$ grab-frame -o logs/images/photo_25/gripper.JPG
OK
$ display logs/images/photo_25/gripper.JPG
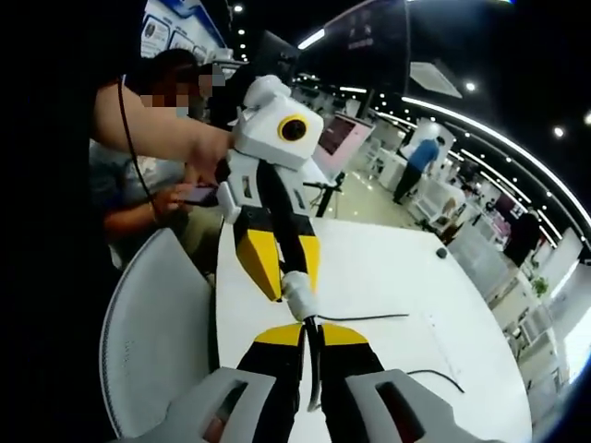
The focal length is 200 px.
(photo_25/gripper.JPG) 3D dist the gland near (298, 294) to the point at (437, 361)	22 inches
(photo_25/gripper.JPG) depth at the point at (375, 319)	17 inches
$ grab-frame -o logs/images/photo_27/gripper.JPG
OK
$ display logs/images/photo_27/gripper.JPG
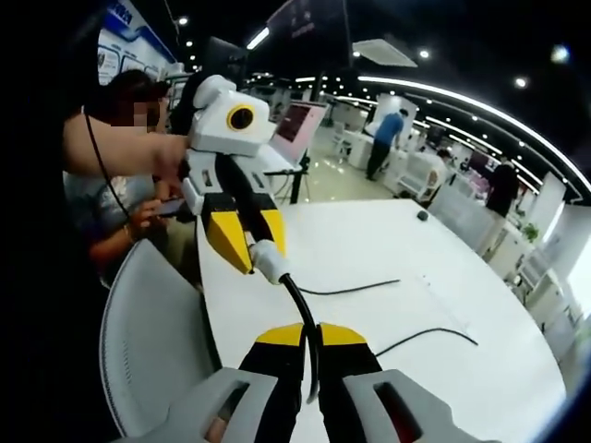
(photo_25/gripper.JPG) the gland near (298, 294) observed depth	5 inches
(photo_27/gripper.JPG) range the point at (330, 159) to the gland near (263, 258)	174 inches
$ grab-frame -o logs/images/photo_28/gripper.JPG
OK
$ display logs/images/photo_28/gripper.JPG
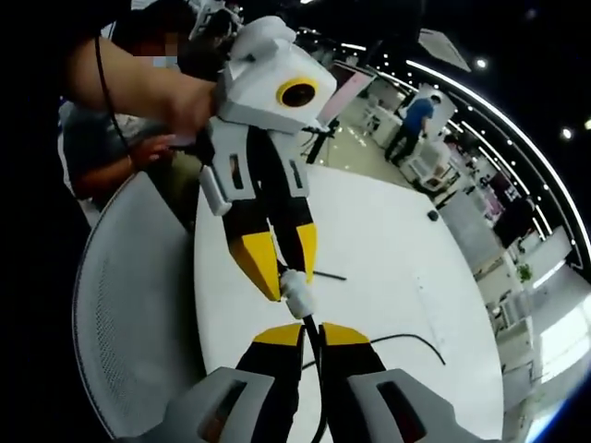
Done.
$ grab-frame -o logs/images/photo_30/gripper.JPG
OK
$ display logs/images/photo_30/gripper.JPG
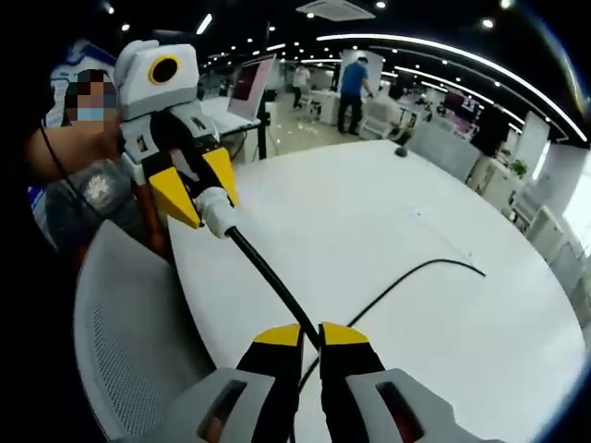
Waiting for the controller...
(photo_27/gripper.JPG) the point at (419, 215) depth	36 inches
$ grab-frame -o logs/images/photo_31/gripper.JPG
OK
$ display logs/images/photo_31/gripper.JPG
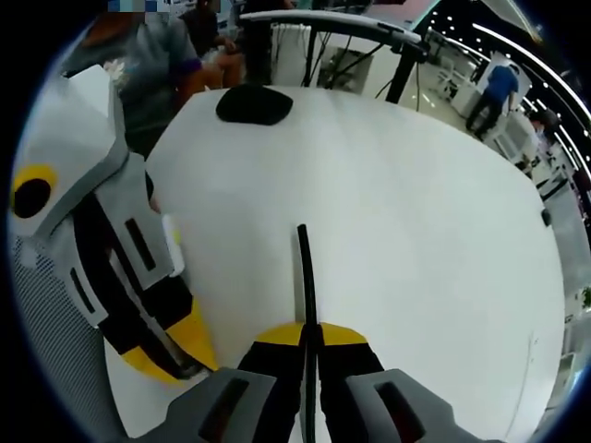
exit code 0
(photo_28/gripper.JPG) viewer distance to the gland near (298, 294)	5 inches
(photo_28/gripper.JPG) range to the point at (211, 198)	4 inches
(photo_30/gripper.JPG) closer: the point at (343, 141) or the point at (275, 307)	the point at (275, 307)
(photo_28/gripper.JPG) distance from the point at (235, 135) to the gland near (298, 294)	4 inches
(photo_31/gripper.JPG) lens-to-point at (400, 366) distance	4 inches
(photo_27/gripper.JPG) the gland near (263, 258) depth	5 inches
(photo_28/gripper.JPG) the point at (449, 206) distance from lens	39 inches
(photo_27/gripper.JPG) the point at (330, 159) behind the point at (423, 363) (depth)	154 inches
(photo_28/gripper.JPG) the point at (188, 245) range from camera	14 inches
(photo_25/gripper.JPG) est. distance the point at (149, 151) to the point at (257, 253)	9 inches
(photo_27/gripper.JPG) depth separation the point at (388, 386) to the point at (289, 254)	19 inches
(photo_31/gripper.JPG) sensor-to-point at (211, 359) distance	3 inches
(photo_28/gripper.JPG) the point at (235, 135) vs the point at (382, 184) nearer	the point at (235, 135)
